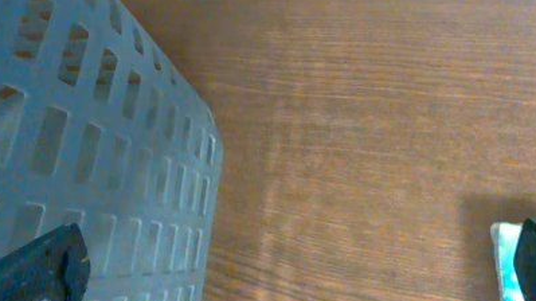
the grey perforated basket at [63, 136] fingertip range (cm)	11.8
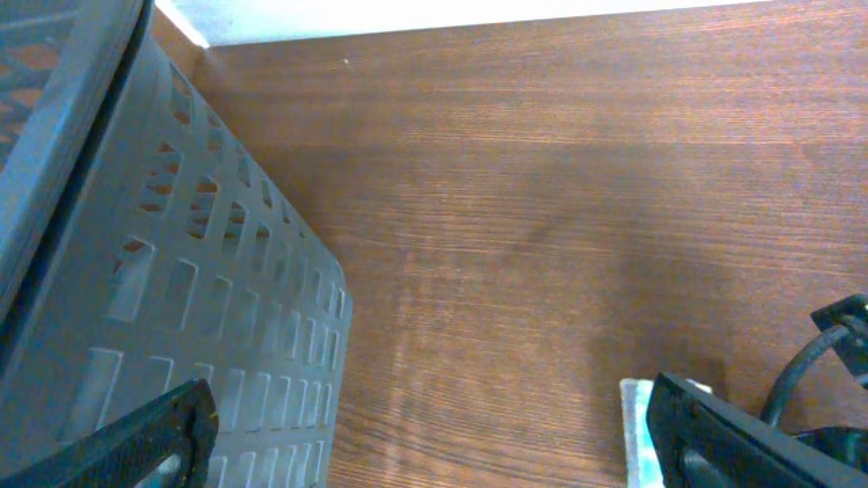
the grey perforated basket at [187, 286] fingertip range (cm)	11.7
